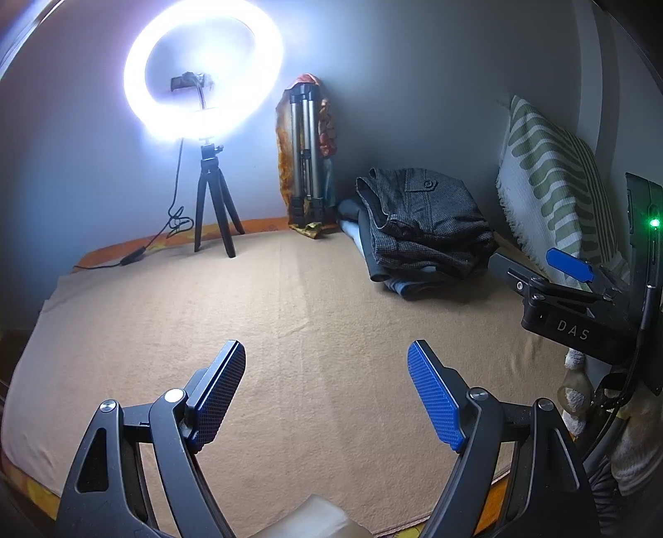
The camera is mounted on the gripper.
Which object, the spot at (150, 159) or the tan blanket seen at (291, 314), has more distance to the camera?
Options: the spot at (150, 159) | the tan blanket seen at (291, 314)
the spot at (150, 159)
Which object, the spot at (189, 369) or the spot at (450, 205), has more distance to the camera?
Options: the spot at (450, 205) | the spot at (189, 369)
the spot at (450, 205)
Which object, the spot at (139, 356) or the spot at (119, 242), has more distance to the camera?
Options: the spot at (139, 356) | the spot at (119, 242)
the spot at (119, 242)
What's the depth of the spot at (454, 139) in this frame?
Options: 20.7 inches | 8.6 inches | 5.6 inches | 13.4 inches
20.7 inches
